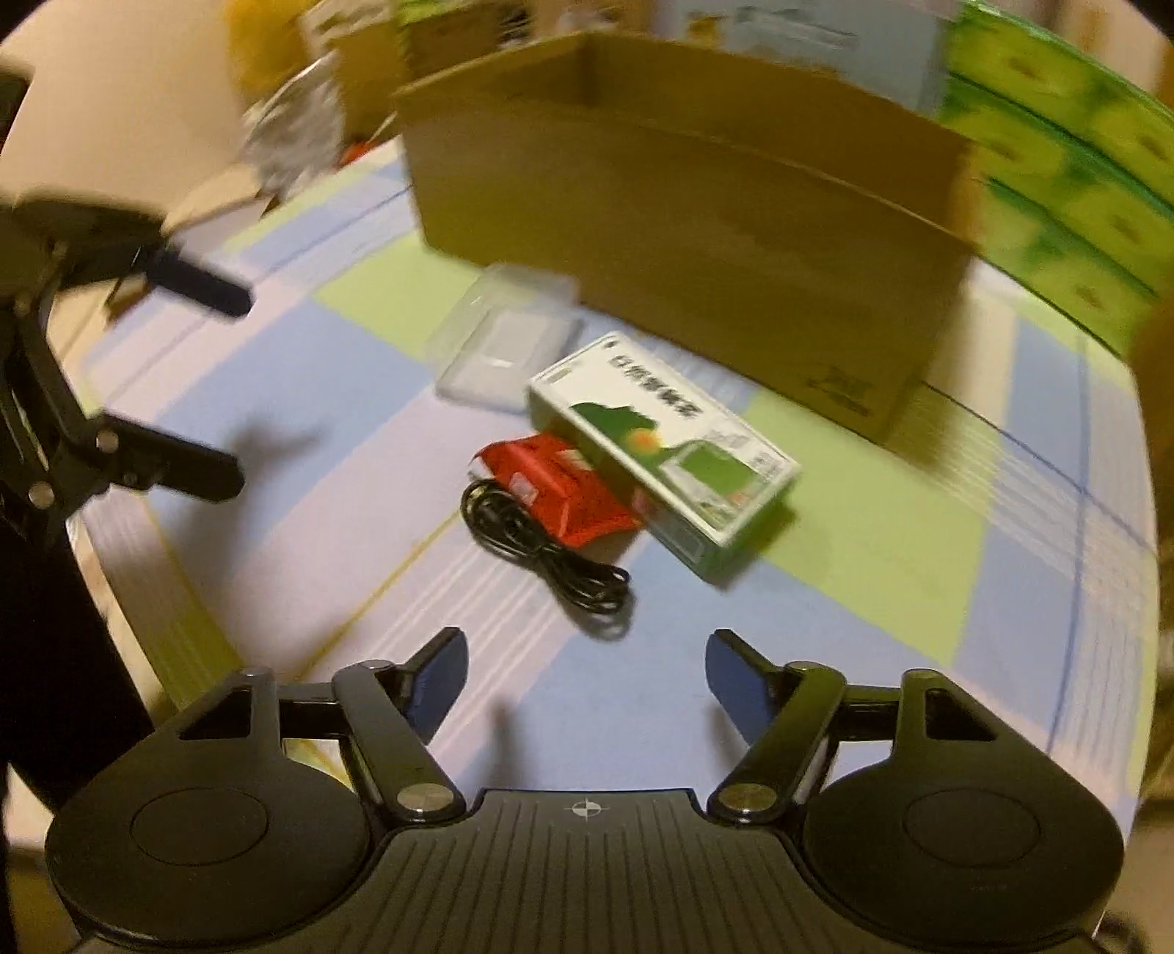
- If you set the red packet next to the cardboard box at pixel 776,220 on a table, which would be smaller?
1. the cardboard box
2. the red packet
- 2. the red packet
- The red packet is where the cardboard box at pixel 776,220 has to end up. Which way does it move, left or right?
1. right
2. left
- 2. left
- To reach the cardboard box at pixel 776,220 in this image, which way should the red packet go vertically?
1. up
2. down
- 1. up
